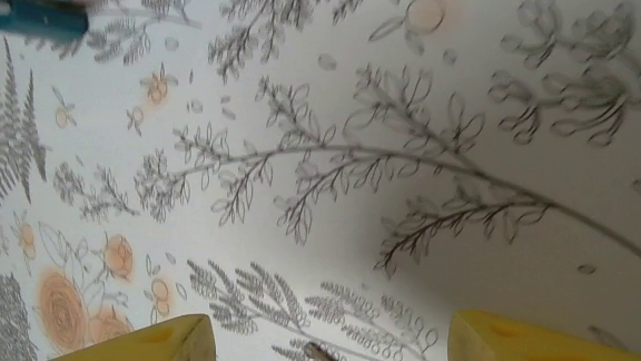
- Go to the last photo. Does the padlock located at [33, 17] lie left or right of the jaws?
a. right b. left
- b
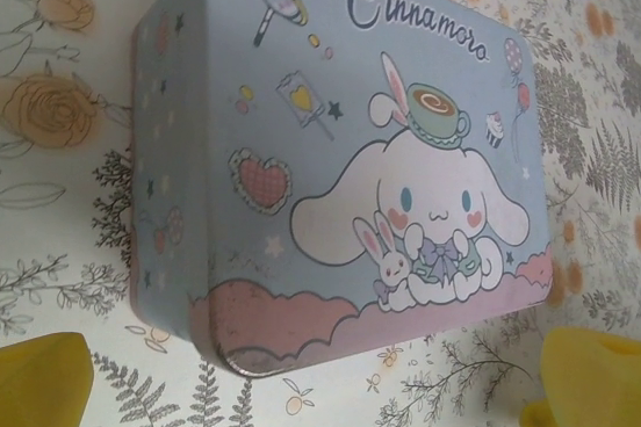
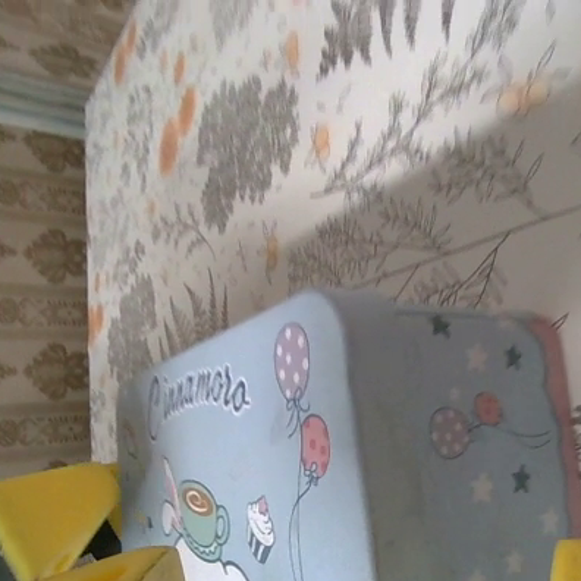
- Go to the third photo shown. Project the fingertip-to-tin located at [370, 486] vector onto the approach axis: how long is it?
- 1.7 cm
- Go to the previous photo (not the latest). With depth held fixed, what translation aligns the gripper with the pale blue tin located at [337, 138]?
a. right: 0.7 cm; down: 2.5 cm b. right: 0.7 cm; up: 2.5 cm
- b
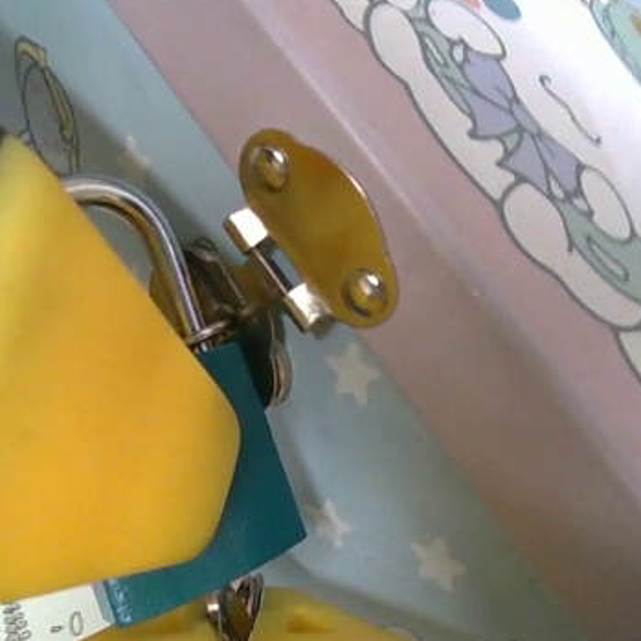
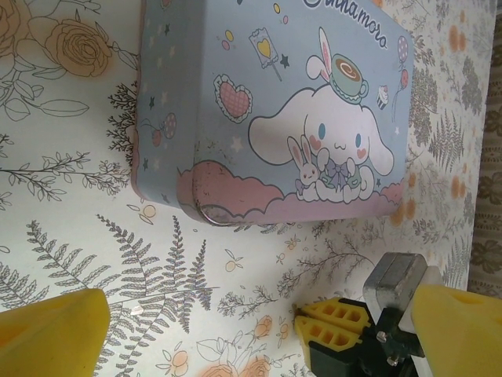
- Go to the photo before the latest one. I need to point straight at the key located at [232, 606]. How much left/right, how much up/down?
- left: 0.0 cm; up: 1.0 cm
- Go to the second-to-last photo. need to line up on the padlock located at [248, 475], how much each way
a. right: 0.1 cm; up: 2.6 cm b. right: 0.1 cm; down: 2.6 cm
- a
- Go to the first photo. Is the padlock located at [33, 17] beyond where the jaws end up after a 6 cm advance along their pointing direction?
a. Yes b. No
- a
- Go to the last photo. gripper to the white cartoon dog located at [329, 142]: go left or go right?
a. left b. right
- b
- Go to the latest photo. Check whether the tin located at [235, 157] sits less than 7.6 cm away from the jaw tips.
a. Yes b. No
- a
